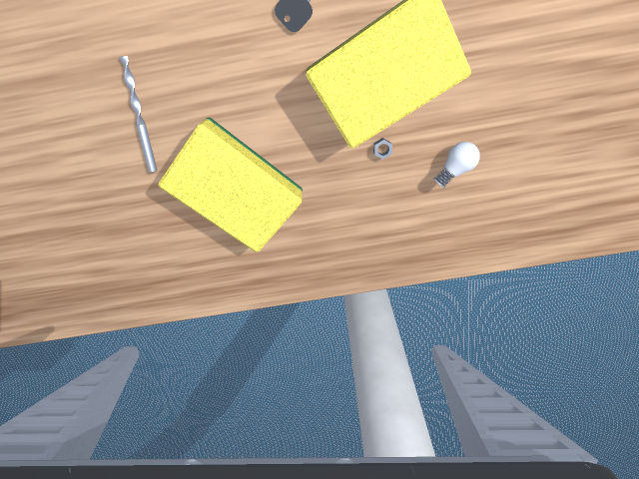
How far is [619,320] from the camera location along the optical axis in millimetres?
1468

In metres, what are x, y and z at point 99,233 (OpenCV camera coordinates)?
(-0.182, -0.005, 0.328)

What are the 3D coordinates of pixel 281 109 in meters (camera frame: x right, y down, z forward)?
(-0.028, -0.094, 0.286)

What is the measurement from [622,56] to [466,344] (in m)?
1.385

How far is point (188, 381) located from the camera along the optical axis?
1.568 meters

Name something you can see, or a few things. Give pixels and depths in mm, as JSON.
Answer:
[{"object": "bulb", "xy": [458, 162], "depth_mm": 286}, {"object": "sponge", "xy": [232, 186], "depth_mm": 283}, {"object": "nut", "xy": [378, 144], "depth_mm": 292}]

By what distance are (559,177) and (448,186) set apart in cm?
8.7

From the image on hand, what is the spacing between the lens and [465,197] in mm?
320

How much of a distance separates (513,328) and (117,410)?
5.259 ft

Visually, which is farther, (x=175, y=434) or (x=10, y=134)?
(x=175, y=434)

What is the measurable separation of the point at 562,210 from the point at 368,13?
0.718ft

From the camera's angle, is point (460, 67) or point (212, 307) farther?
point (212, 307)

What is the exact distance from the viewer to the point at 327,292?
0.361 metres

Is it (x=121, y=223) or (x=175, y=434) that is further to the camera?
(x=175, y=434)

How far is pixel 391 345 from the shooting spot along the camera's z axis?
25.08 inches

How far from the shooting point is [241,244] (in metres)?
0.336

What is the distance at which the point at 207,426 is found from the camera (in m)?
1.691

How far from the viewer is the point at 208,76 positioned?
10.82 inches
